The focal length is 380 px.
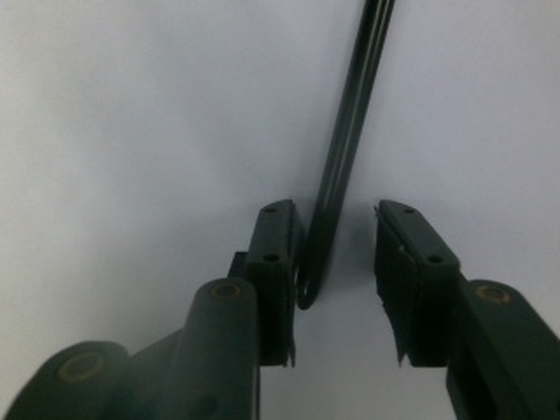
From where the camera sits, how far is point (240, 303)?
6.4cm

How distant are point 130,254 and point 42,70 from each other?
0.06m

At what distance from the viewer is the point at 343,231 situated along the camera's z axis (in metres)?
0.11

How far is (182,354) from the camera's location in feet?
0.18

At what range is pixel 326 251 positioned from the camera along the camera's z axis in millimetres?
107

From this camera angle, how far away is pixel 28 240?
114mm

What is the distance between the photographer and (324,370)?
0.377 ft

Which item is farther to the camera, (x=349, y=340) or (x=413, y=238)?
(x=349, y=340)

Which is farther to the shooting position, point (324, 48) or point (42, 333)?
point (42, 333)

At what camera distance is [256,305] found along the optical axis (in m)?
0.06

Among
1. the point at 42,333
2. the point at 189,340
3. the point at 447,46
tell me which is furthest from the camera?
the point at 42,333

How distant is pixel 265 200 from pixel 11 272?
0.257 feet

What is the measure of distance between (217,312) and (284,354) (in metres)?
0.02

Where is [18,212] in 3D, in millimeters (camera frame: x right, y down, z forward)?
(-74, 1, 112)

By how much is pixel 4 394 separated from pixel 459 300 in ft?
0.46

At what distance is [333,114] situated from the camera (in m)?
0.10

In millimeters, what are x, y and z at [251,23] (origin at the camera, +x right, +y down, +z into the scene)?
(-7, -48, 99)

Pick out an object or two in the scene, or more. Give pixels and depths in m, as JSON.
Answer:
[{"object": "thin black brush", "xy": [343, 167], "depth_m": 0.100}]
